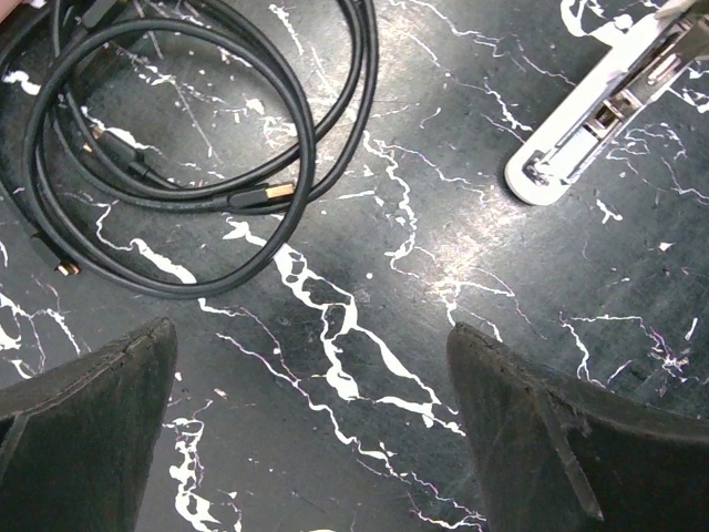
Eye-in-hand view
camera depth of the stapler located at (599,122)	23.2 centimetres
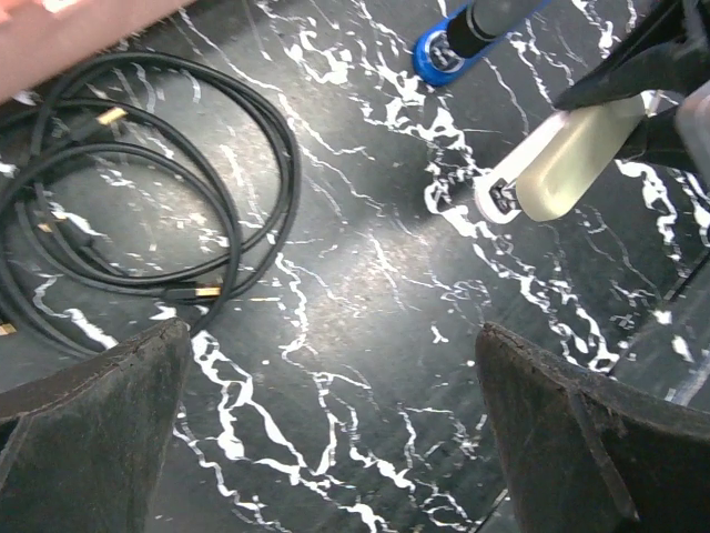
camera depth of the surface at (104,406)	9.4 centimetres
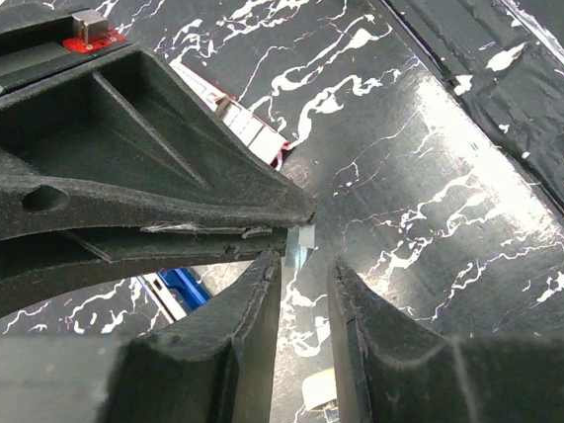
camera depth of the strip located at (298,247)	14.8 centimetres
